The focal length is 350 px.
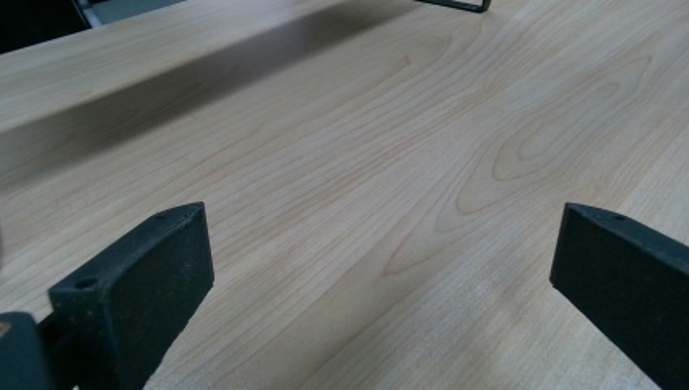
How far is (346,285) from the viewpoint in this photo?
0.224m

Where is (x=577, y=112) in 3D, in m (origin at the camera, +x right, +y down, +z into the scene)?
(0.218, -0.077, 0.328)

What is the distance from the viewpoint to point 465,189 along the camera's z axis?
10.75 inches

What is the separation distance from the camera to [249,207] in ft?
0.916

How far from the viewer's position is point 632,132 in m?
0.301

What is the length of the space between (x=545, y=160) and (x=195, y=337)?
28.7 cm

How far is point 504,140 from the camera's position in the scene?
1.014ft

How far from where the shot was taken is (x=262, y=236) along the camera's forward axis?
25.8 centimetres

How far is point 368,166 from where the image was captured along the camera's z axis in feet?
0.988

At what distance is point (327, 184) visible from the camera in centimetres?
29.0

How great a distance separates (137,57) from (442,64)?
42.4 cm

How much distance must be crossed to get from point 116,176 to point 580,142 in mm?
411

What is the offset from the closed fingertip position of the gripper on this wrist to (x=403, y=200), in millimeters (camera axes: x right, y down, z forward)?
(36, -4, 156)

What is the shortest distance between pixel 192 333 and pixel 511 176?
0.828 feet

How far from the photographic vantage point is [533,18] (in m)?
0.485

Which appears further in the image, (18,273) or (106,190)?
(106,190)

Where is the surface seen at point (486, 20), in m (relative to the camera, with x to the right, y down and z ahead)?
(0.201, -0.247, 0.494)

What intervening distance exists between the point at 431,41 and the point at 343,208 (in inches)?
12.14

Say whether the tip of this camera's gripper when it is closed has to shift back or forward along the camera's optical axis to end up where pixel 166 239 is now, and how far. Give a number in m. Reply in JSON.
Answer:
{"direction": "back", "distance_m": 0.041}

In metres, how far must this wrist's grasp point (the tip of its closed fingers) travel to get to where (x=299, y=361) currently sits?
0.120

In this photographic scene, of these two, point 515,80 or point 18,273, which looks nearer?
point 18,273

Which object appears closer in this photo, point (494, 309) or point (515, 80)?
point (494, 309)

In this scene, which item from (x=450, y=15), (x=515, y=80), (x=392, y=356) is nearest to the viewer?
(x=392, y=356)

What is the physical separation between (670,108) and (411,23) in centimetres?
32.1

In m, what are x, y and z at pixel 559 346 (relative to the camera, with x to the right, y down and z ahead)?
(0.114, 0.080, 0.186)

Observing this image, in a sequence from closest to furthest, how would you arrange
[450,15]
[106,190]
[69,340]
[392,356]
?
[69,340]
[392,356]
[106,190]
[450,15]

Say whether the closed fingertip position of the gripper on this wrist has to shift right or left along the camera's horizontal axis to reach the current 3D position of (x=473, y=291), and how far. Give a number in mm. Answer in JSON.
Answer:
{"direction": "right", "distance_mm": 69}
